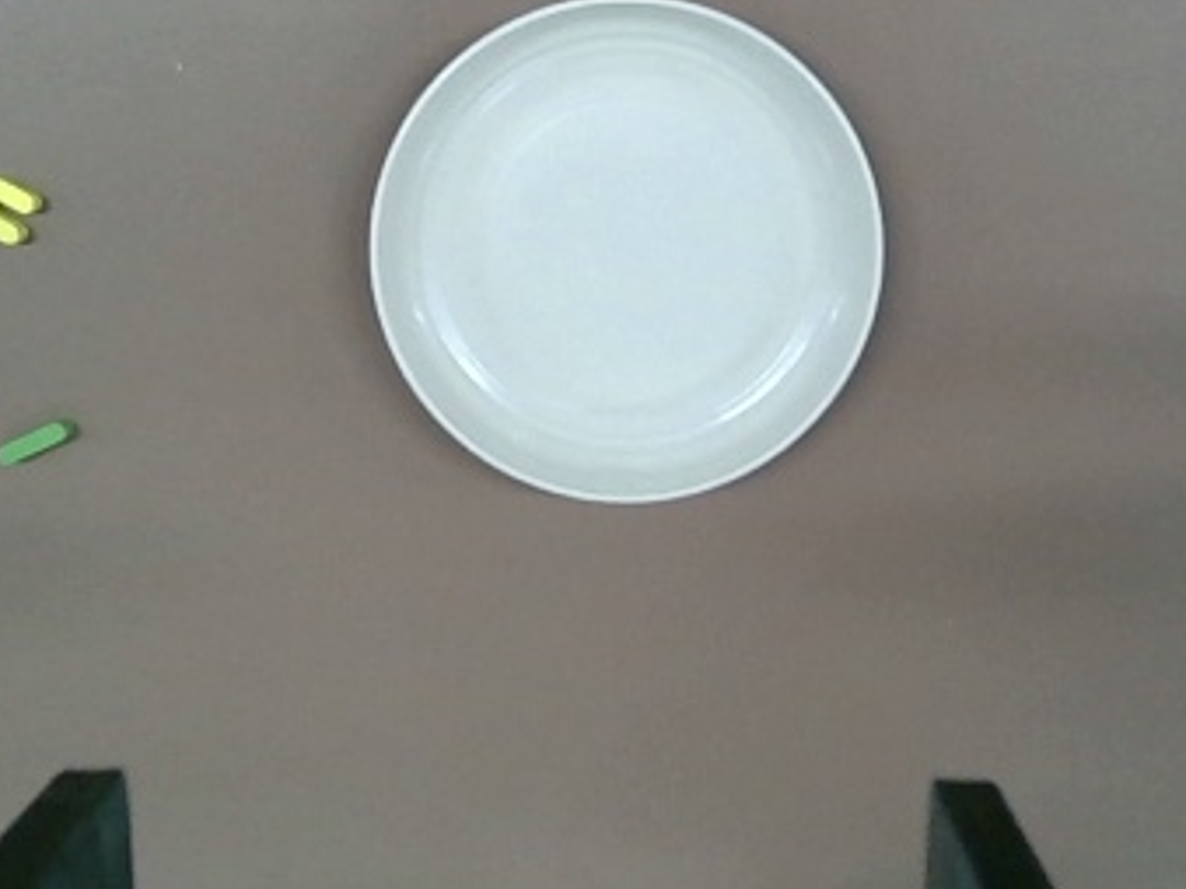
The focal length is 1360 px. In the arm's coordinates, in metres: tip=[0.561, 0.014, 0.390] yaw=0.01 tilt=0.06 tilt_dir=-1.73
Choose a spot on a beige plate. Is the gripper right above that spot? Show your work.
Beige plate: pixel (624, 246)
Where the gripper would land: (604, 298)
Error right in the image ≈ 0.008 m
Error up in the image ≈ 0.021 m
Image right, in the arm's axes = (cos(yaw), sin(yaw)) = (cos(0.01), sin(0.01)) = (1.000, 0.010)
Image up, in the arm's axes = (-sin(yaw), cos(yaw)) = (-0.010, 1.000)
Move = error right * image right + error up * image up = 0.008 * (1.000, 0.010) + 0.021 * (-0.010, 1.000) = (0.008, 0.021) m
New position = tip + move = (0.561, 0.014) + (0.008, 0.021) = (0.569, 0.035) m
Length of the move = sqrt(0.008^2 + 0.021^2) = 0.022 m
Lined up (within 0.02 m)? 0.022 >= 0.02, so no
